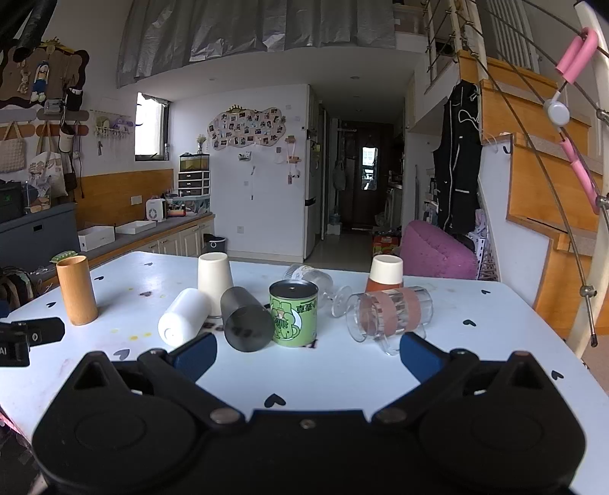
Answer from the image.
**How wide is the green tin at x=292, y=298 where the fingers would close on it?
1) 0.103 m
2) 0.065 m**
2

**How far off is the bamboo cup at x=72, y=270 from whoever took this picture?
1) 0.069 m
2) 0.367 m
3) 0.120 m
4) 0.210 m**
2

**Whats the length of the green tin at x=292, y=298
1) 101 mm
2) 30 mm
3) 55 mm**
1

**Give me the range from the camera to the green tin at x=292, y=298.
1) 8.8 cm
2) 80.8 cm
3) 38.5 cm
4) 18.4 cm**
3

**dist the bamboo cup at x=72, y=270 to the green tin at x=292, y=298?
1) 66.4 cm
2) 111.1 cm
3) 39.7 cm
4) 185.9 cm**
3

